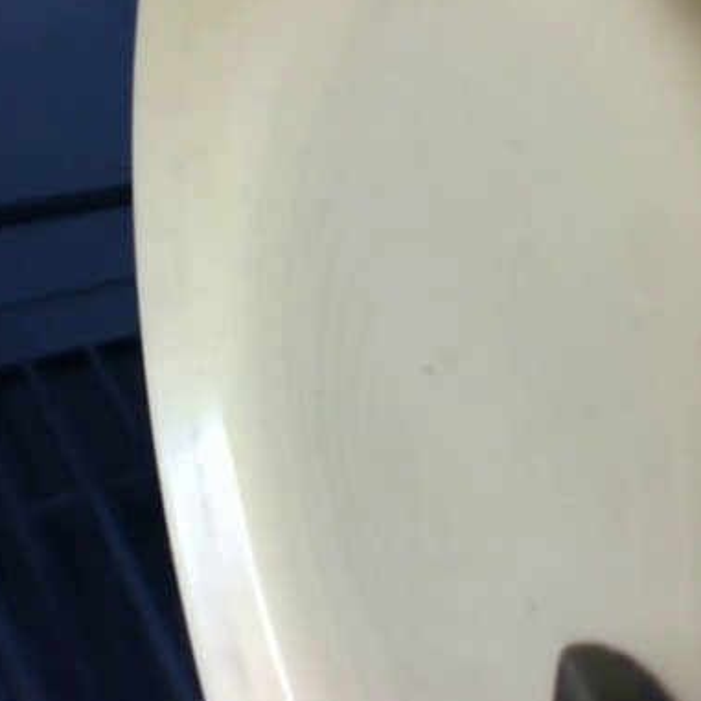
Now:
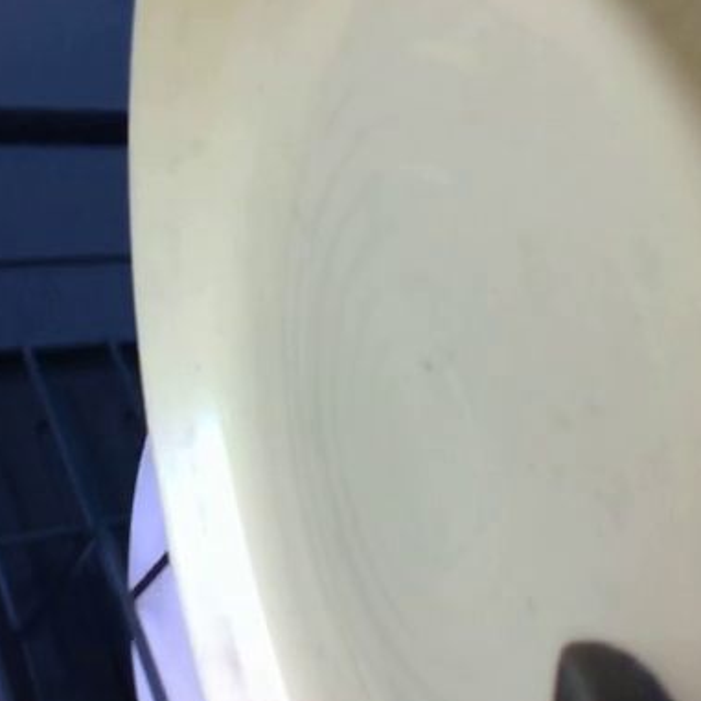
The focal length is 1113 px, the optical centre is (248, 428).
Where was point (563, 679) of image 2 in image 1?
on the gripper
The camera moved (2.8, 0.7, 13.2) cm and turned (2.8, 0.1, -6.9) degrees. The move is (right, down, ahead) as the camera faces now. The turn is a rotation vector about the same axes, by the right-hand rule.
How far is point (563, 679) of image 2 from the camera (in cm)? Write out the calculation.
In image 1: it moves with the camera, so can't triangulate
Estimated depth ≈ 11.0 cm
